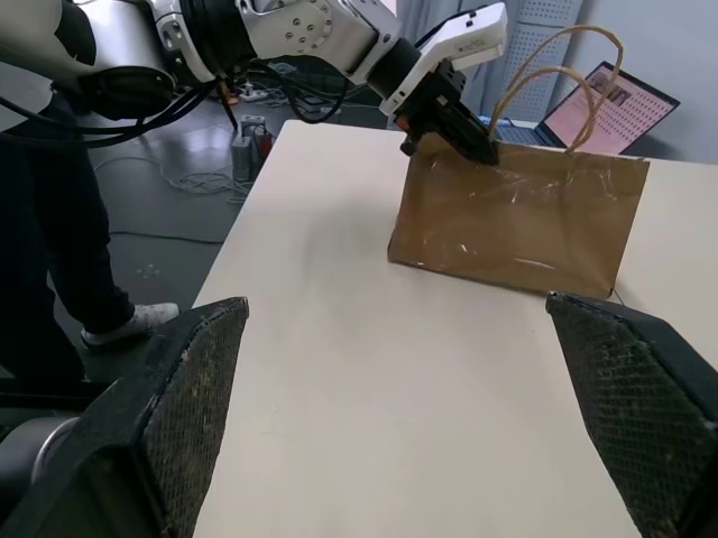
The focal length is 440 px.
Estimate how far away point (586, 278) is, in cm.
39.5
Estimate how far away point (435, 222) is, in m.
0.41
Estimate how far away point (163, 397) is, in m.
0.06
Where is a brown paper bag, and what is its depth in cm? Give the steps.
Position in the image: (540, 221)
Edge pixels: (402, 200), (630, 231)
Apparent span = √((630 - 402)² + (231 - 200)²) = 230 px
Physical span ≈ 20.1 cm
Depth = focal length · physical span / apparent span = 440 · 20.1 / 230 = 38.5 cm
